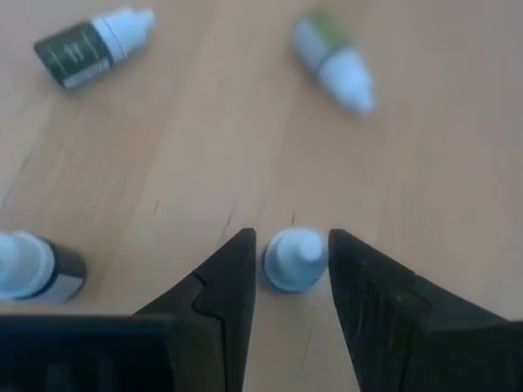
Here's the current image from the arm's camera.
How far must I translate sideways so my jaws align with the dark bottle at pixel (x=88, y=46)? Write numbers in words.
Left by eight centimetres.
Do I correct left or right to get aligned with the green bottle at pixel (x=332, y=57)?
Right.
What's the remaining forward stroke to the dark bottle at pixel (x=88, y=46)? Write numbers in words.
Five centimetres.
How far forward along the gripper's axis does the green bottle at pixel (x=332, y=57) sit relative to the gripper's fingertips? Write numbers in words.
Six centimetres.
